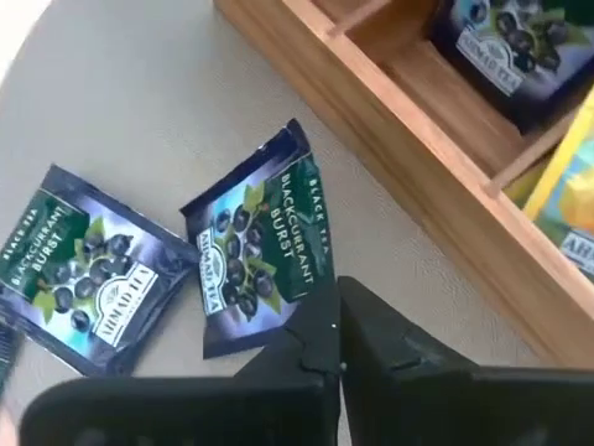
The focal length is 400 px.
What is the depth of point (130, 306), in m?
0.164
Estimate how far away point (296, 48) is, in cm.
16.7
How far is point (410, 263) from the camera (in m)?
0.171
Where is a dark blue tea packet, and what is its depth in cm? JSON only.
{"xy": [92, 268], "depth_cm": 16.7}
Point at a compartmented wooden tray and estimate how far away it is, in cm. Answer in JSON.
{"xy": [438, 146], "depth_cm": 13.3}
